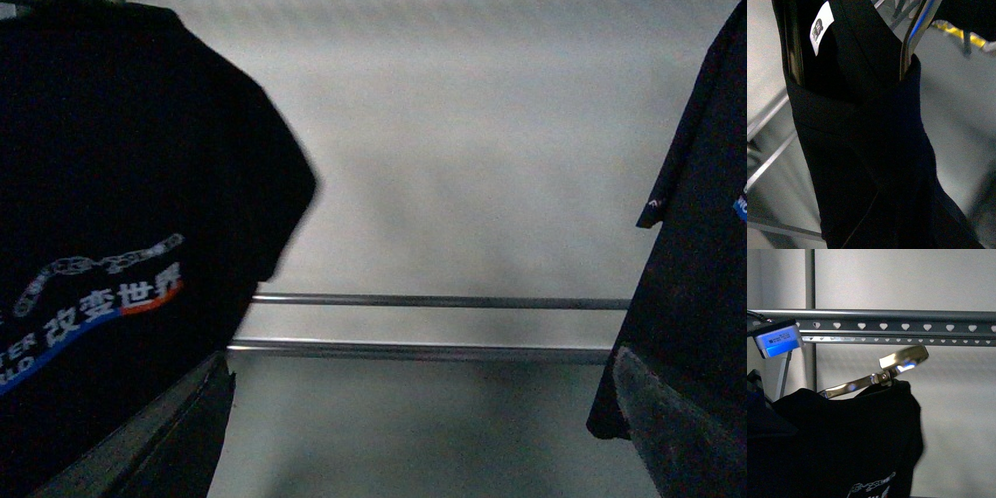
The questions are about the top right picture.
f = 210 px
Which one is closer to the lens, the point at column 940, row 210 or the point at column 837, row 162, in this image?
The point at column 940, row 210 is closer.

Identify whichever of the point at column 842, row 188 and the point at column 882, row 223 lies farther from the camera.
It would be the point at column 842, row 188.

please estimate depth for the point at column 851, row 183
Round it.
It's about 11 cm away.

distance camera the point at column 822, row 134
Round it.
It's 11 cm away.

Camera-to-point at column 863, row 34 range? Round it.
Looks like 10 cm.

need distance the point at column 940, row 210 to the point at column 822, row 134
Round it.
It's about 7 cm.

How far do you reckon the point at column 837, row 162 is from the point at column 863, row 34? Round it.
Roughly 7 cm.

